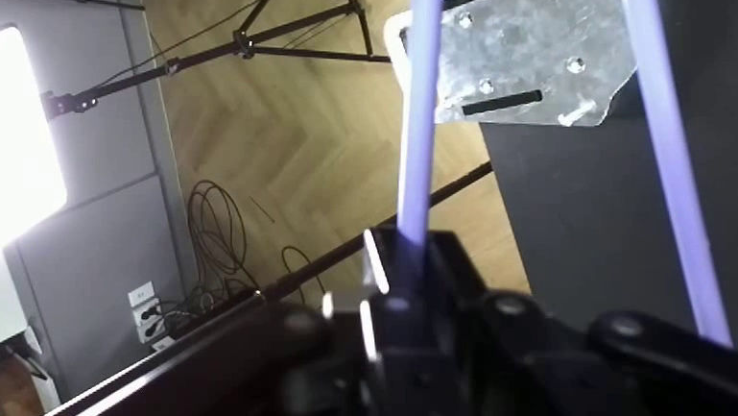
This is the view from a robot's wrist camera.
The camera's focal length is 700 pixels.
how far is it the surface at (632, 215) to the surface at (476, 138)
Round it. About 3 ft.
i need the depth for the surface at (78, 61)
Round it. About 8 ft.
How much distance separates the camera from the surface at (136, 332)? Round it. About 10 ft.
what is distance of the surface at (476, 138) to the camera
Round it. About 6 ft.
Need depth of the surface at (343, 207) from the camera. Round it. About 8 ft.
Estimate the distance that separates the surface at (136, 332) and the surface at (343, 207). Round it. About 4 ft.
